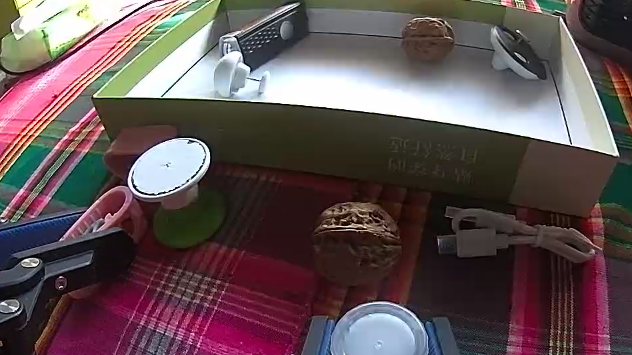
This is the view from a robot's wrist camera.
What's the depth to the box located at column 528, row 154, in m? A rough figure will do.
Roughly 0.14 m.
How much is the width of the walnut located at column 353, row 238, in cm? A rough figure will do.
Maybe 3 cm.
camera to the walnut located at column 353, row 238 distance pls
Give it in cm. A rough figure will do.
About 13 cm from the camera.
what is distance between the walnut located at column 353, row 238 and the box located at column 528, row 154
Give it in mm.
About 70 mm apart.
